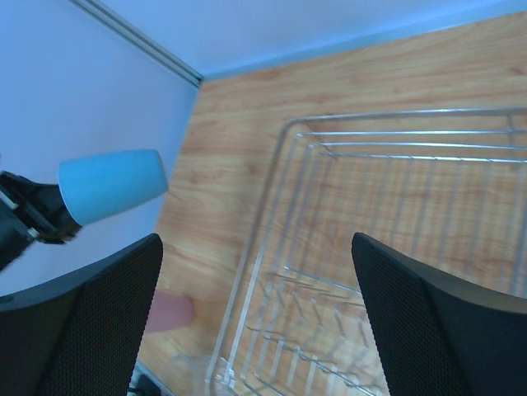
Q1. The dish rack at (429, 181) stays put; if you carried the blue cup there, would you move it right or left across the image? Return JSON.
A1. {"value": "right"}

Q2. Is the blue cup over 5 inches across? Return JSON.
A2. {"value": false}

